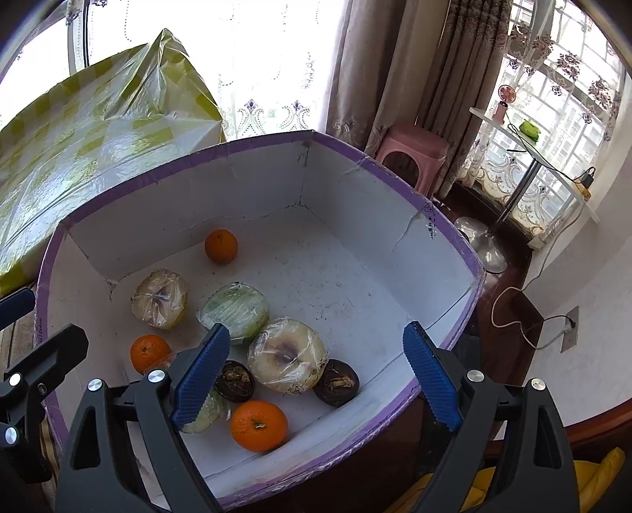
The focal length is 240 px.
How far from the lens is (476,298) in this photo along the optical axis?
13.4 centimetres

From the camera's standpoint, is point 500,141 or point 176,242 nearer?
point 176,242

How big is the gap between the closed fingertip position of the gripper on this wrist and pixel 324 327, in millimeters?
109

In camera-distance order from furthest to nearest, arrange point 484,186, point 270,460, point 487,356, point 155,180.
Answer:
point 484,186 → point 487,356 → point 155,180 → point 270,460

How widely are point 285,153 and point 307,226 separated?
9.8 centimetres

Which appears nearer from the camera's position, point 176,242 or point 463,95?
point 176,242

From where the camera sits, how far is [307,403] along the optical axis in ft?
0.615

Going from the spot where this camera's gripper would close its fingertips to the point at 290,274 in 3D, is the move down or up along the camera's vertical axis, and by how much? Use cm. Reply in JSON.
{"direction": "up", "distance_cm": 2.2}

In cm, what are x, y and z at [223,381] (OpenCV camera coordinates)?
(-7.2, 9.2, 16.0)

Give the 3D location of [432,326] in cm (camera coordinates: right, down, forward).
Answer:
(11.4, 6.4, 21.6)

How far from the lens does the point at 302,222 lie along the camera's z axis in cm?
31.6

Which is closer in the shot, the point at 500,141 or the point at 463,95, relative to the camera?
the point at 463,95

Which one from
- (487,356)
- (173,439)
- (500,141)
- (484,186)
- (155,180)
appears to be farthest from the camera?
(484,186)

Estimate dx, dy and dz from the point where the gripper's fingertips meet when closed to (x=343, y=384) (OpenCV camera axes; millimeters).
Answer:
(20, 64, 53)

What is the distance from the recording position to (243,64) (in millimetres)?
646

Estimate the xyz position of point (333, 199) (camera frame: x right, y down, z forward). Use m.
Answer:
(0.019, -0.075, 0.286)

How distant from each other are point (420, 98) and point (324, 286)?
133.0 cm

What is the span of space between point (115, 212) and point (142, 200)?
0.032 metres

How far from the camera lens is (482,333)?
0.906 metres

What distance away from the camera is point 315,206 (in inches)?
12.49

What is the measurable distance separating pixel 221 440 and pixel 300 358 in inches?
4.17

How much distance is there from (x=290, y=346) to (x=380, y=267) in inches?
5.39

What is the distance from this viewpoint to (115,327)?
19.0 cm

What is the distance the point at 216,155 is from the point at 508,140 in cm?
165.1

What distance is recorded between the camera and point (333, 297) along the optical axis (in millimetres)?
256

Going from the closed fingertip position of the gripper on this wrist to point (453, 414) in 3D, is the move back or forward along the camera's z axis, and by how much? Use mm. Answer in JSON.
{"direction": "back", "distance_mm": 74}

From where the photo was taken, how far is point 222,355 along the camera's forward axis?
10.1 centimetres
